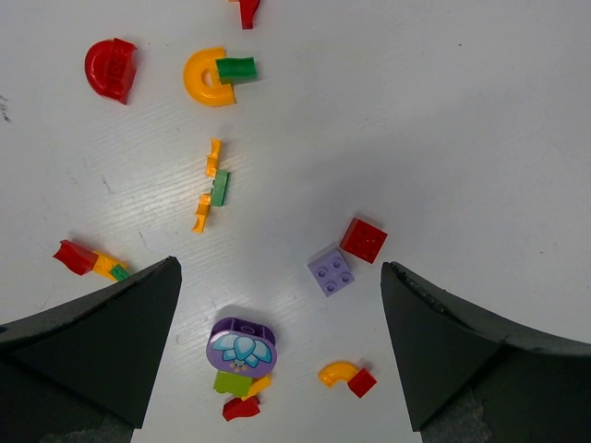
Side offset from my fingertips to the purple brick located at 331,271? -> Right: 0.038 metres.
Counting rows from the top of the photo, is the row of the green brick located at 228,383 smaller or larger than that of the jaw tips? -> Larger.
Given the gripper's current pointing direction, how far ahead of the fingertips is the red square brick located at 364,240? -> 0.119 metres.
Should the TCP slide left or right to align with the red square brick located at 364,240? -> Right.
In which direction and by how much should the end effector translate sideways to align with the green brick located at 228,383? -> Left: 0.053 metres.
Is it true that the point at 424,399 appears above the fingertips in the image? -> No.
